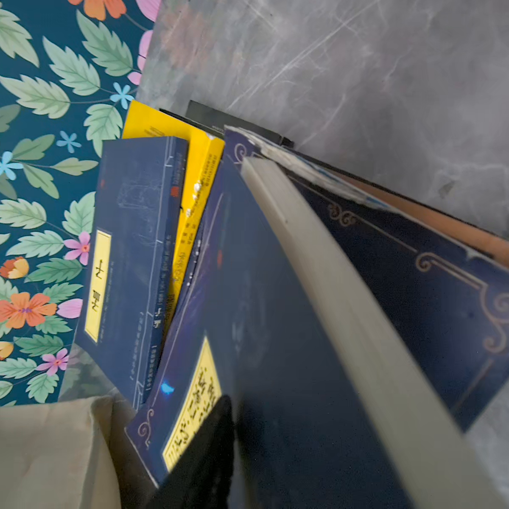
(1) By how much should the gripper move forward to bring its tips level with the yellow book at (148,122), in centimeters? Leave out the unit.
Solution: 18.6
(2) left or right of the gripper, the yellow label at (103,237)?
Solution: left
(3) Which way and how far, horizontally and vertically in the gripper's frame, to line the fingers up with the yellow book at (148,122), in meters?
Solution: left: 0.112; up: 0.070
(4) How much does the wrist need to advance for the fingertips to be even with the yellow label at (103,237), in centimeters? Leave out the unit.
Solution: 16.5
